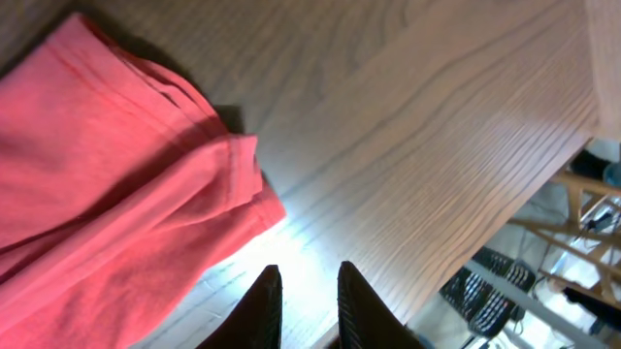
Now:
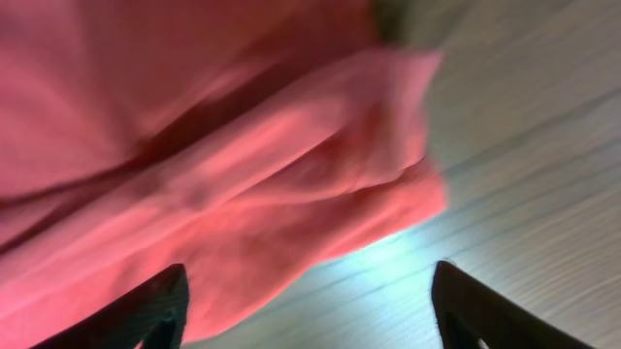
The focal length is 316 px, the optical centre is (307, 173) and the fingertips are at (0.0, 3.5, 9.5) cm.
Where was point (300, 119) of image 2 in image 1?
[190, 175]
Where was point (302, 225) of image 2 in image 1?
[200, 238]
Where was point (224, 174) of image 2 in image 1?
[148, 212]
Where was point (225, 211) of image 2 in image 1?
[149, 237]
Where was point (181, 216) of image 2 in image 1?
[120, 244]
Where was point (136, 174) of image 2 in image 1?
[91, 220]
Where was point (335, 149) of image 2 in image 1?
[210, 190]
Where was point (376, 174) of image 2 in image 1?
[238, 199]
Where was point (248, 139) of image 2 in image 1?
[160, 191]
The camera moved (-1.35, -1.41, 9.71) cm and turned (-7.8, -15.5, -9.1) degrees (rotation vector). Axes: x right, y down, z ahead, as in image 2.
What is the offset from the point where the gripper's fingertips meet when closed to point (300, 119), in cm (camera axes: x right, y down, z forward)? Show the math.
Match in image 1: (190, 175)
Lens distortion: small, but the shift is too small to rely on once the turn is undone
Estimated depth ≈ 11.2 cm
Right of the camera = (x - centre x) * depth / focal length = (300 - 307) * 11.2 / 316 = -0.2 cm
Down from the camera = (y - centre y) * depth / focal length = (119 - 173) * 11.2 / 316 = -1.9 cm
From the fingertips = (right, down, depth) - fingertips = (-0.2, -1.9, 11.2) - (0.0, 3.5, 9.5) = (-0.2, -5.4, 1.7) cm
Between the fingers? no
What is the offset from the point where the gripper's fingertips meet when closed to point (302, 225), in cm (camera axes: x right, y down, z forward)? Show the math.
Match in image 1: (200, 238)
Lens distortion: small
With the camera's turn undone = (200, 238) rotated by (7.8, 15.5, 9.1) degrees = (285, 182)
Parallax in y = 182 - 225 = -43 px
Pixels from centre = 182 - 173 = 9 px
Depth = (focal length * move down - pixels from centre * move ahead) / parallax = (316 * (-1.41) - 9 * 9.71) / (-43) = (-445.56 - 87.39) / (-43) = -532.95 / (-43) = 12.4 cm
Right of the camera = (x - centre x) * depth / focal length = (302 - 307) * 12.4 / 316 = -0.2 cm
Down from the camera = (y - centre y) * depth / focal length = (225 - 173) * 12.4 / 316 = 2.0 cm
From the fingertips = (right, down, depth) - fingertips = (-0.2, 2.0, 12.4) - (0.0, 3.5, 9.5) = (-0.2, -1.5, 2.9) cm
Between the fingers? no
